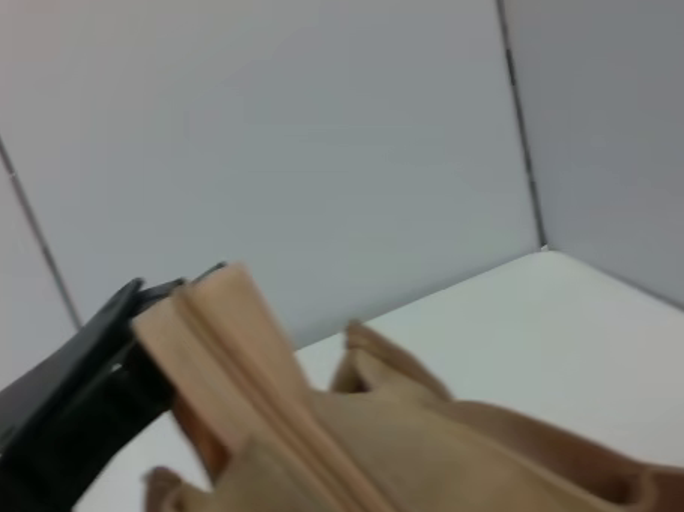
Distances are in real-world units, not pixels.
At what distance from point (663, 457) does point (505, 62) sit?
375 millimetres

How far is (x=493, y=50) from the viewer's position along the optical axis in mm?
773

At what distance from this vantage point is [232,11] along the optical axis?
698 millimetres

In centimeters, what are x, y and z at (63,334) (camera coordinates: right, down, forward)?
(-22.1, 6.2, 73.1)

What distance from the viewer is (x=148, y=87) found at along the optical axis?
695 mm

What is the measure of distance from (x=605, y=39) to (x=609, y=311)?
8.09 inches

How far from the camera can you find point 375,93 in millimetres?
753

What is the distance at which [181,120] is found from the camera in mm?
710

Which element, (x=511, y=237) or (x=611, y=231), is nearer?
(x=611, y=231)

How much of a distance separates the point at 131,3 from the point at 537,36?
12.07 inches

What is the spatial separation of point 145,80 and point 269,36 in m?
0.101

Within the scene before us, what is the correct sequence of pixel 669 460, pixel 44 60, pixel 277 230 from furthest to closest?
pixel 277 230
pixel 44 60
pixel 669 460

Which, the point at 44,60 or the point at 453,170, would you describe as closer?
the point at 44,60

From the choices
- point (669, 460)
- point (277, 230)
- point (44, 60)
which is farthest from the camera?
point (277, 230)

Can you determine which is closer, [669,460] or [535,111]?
[669,460]

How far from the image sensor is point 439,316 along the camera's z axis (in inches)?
30.36

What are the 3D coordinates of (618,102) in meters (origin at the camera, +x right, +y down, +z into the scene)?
(0.196, -0.108, 0.647)

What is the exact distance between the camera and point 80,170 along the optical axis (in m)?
0.698

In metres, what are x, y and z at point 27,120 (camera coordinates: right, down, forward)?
(-0.229, -0.098, 0.676)

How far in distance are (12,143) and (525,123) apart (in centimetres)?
40.9

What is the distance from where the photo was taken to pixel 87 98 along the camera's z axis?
0.684 m

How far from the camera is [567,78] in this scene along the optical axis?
0.694m

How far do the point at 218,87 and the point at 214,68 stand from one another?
0.015 meters
